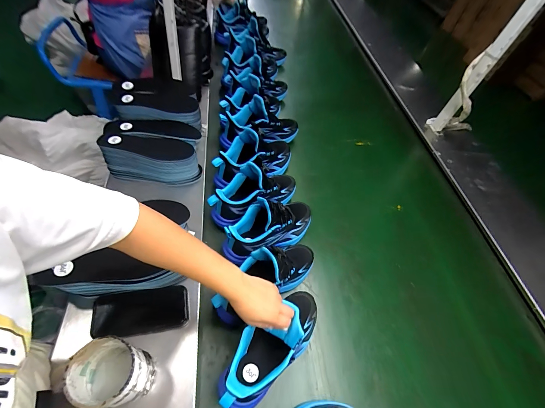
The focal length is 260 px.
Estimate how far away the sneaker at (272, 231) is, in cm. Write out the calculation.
Edge pixels: (222, 247), (311, 213)
Real span across the line of sight ≈ 21.5 cm
Span in pixels = √((311 − 222)² + (247 − 213)²) = 95 px
Depth = focal length × real span ÷ span in pixels = 260 × 21.5 ÷ 95 = 58.8 cm
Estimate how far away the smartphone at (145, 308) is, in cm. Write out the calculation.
Edge pixels: (91, 320), (188, 306)
Real span across the line of sight ≈ 18.3 cm
Span in pixels = √((188 − 91)² + (320 − 306)²) = 98 px
Depth = focal length × real span ÷ span in pixels = 260 × 18.3 ÷ 98 = 48.6 cm
